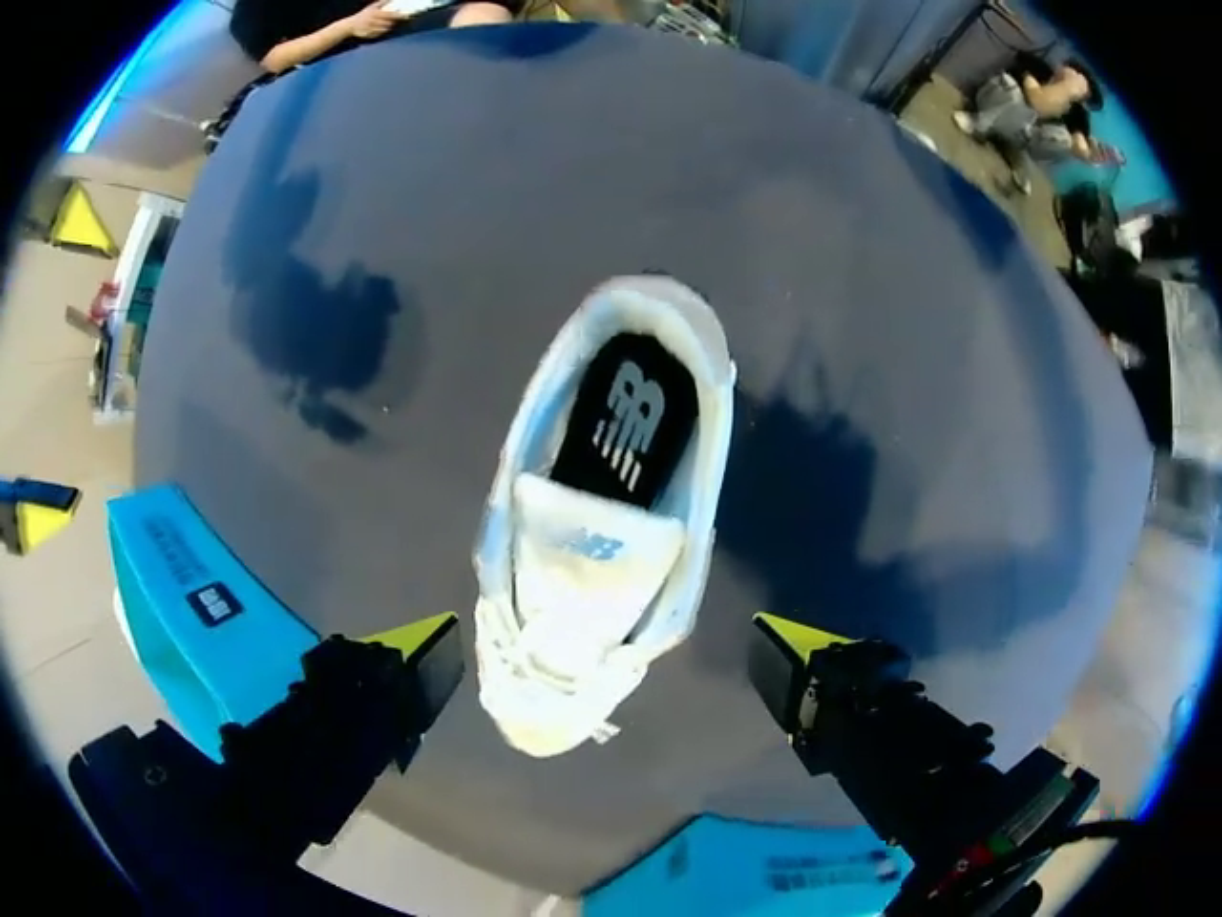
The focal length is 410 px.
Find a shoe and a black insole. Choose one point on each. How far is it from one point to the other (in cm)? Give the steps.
Shoe: pixel (596, 533), depth ≈ 14.6 cm
Black insole: pixel (634, 409), depth ≈ 19.7 cm
Offset in the image plane ≈ 5.5 cm
Depth offset = 19.7 - 14.6 = 5.1 cm
Distance = sqrt(offset in the image plane^2 + depth offset^2) = sqrt(5.5^2 + 5.1^2) = 7.5 cm
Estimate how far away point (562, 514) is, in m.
0.148
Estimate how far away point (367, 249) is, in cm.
24.6
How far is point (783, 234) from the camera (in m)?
0.214
